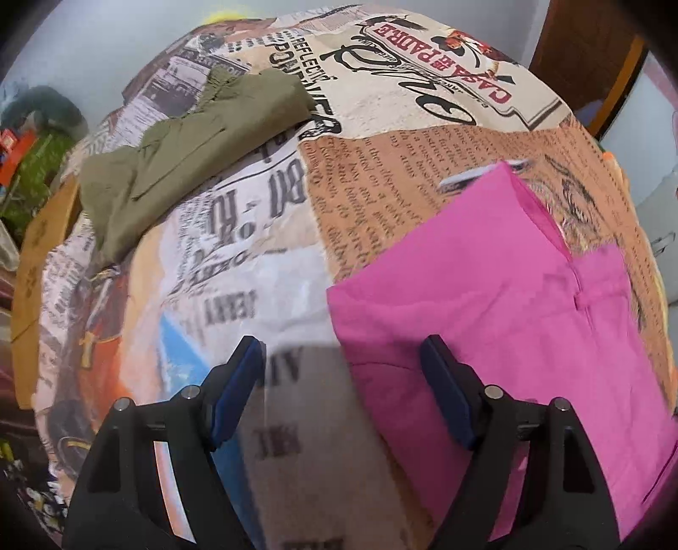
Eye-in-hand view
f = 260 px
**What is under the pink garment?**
A cloth printed with newspaper-style text is under the pink garment.

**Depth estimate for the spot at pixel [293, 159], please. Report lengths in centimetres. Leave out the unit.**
18.8

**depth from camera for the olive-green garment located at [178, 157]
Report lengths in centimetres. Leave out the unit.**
19.0

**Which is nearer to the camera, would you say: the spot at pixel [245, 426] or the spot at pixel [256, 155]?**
spot at pixel [245, 426]

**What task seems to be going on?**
The gripper seems to be folding or handling clothes on a printed cloth surface.

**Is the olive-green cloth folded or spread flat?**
Folded

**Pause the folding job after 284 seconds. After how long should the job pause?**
284 seconds

